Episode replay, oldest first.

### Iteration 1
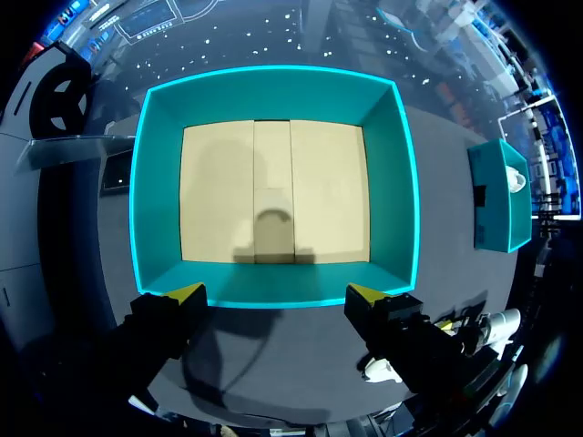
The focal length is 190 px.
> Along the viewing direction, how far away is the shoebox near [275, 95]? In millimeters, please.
about 254 mm
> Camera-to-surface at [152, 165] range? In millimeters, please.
about 233 mm
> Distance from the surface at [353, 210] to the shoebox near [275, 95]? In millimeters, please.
about 239 mm

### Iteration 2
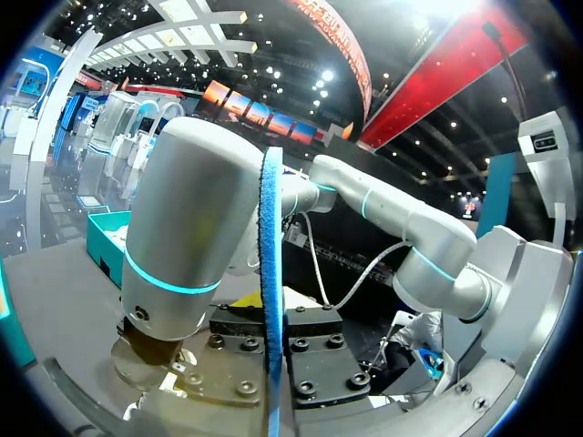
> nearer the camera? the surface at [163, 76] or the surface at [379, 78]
the surface at [379, 78]
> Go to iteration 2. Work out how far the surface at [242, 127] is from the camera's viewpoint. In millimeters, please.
about 5771 mm
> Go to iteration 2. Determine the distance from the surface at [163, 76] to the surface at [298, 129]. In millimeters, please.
about 6074 mm
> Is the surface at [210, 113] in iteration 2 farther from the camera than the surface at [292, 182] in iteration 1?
yes
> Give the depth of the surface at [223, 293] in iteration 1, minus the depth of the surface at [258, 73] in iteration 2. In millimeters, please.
-4545 mm
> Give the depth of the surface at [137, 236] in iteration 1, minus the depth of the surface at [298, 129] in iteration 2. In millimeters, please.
-5632 mm
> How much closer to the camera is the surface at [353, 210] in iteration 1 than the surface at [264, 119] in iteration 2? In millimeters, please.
5435 mm
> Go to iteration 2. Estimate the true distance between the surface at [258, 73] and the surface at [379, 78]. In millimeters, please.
about 3635 mm
